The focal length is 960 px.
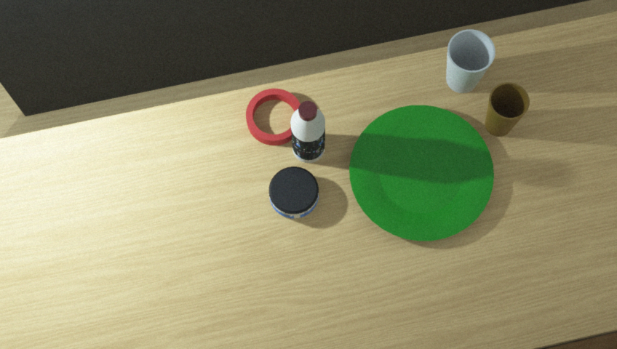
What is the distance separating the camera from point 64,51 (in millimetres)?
2188

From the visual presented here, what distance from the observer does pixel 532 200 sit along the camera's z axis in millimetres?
1654

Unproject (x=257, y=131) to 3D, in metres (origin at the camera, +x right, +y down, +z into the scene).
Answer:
(-0.088, -0.075, 1.674)

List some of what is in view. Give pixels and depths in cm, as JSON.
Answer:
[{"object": "plate", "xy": [421, 172], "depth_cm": 166.8}, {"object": "cup", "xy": [507, 106], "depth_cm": 167.7}]

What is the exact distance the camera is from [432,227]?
1.627 m

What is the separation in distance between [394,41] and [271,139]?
3.074ft

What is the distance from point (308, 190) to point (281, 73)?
0.908 meters

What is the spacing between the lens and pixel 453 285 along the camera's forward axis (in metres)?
1.606

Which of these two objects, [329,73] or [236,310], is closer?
[236,310]

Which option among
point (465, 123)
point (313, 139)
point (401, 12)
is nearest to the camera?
point (313, 139)

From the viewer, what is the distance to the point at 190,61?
93.24 inches

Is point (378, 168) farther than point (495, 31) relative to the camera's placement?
No

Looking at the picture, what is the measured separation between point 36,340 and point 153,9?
2.711 ft

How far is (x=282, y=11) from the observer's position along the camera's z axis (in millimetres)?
2235

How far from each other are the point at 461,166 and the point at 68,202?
68.4 centimetres

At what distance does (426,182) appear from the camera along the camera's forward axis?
1.662 metres

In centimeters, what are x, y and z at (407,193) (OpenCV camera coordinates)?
(17.1, 3.3, 165.6)

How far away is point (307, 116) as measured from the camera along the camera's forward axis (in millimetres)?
1522
